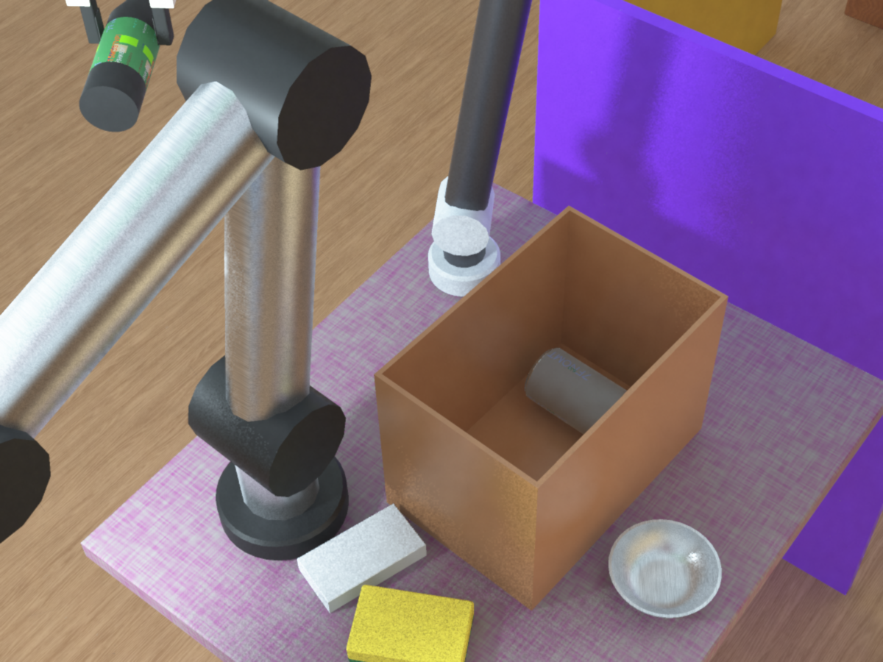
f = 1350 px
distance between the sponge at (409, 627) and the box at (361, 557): 10 centimetres
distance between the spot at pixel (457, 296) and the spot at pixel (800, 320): 48 centimetres
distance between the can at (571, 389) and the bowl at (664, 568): 22 centimetres
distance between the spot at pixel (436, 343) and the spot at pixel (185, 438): 110 centimetres
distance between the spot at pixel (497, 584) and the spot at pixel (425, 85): 175 centimetres
